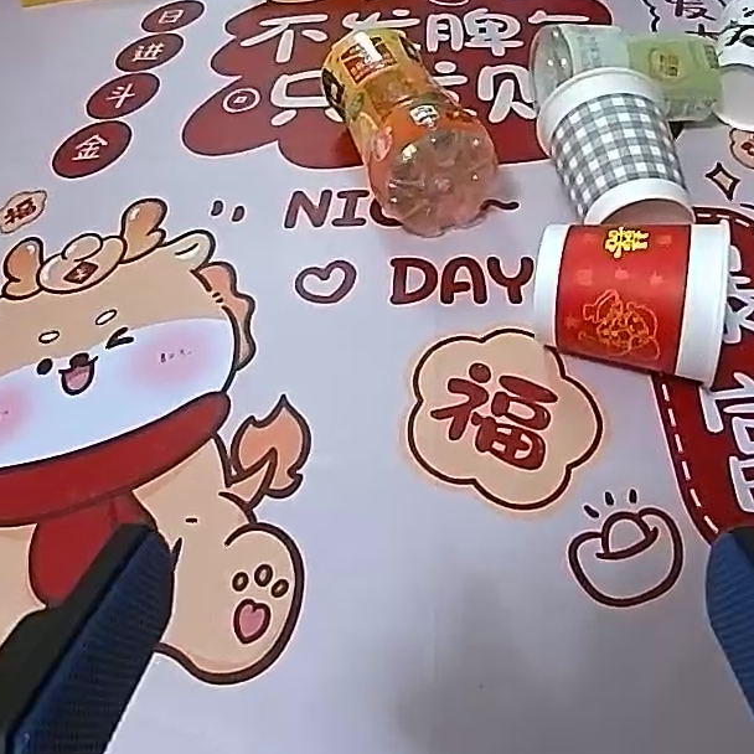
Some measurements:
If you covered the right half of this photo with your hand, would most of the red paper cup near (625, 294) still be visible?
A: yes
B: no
B
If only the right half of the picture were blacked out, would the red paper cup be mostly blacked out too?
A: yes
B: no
A
